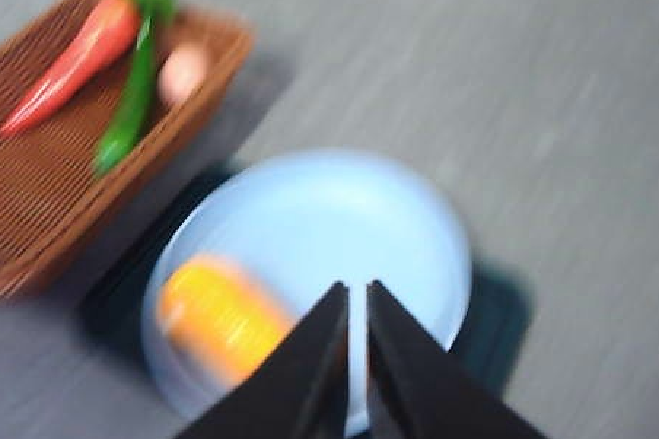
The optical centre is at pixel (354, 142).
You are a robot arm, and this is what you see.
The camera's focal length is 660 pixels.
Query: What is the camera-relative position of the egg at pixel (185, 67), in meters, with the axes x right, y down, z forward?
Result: (-0.138, -0.061, 0.537)
